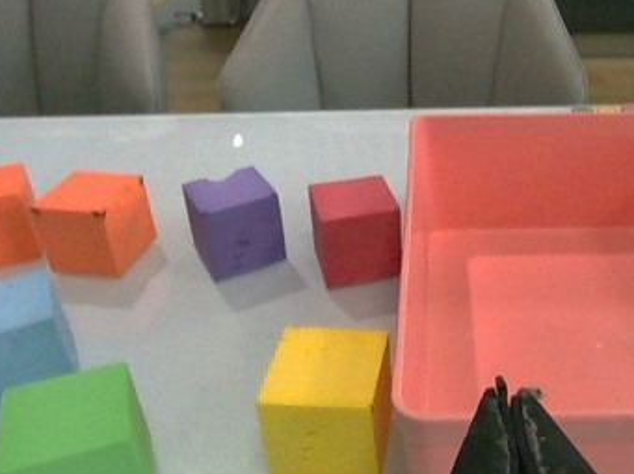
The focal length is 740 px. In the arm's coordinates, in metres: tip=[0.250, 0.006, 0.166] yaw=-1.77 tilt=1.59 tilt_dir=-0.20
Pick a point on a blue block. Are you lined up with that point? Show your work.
Blue block: pixel (12, 339)
Going straight down, the gripper lands: below the image
Error right in the image ≈ -0.256 m
Error up in the image ≈ 0.274 m
Image right, in the arm's axes = (cos(yaw), sin(yaw)) = (cos(-1.77), sin(-1.77)) = (-0.198, -0.980)
Image up, in the arm's axes = (-sin(yaw), cos(yaw)) = (0.980, -0.198)
Move = error right · image right + error up · image up = -0.256 · (-0.198, -0.980) + 0.274 · (0.980, -0.198) = (0.319, 0.197) m
New position = tip + move = (0.250, 0.006) + (0.319, 0.197) = (0.569, 0.203) m
Distance to move = √(0.319² + 0.197²) = 0.375 m
Lined up (within 0.02 m)? 0.375 ≥ 0.02, so no
